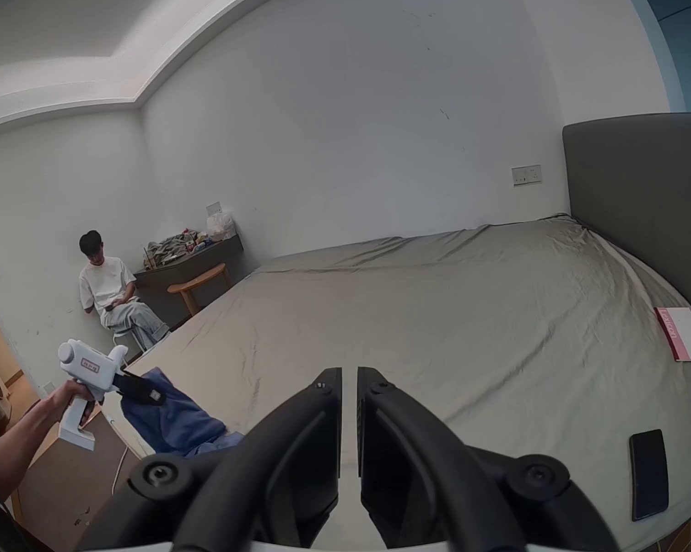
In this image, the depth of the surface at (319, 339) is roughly 0.8 m.
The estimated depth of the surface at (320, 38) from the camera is 1.1 m.
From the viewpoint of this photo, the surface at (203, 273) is 1.6 m away.
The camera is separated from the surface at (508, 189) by 1.2 m.
